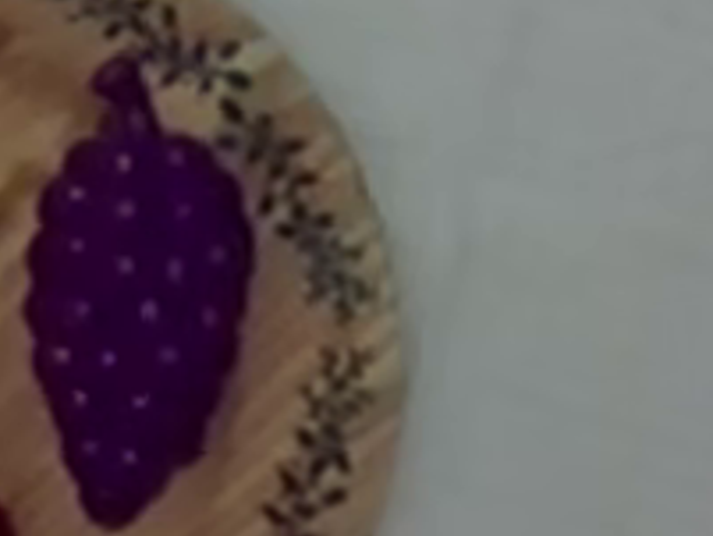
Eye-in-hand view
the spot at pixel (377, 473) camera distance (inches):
17
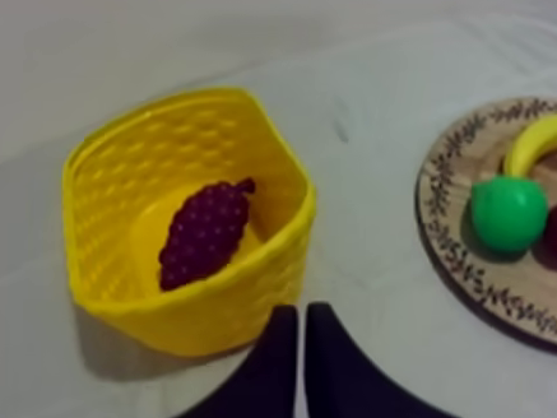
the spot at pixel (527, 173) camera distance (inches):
18
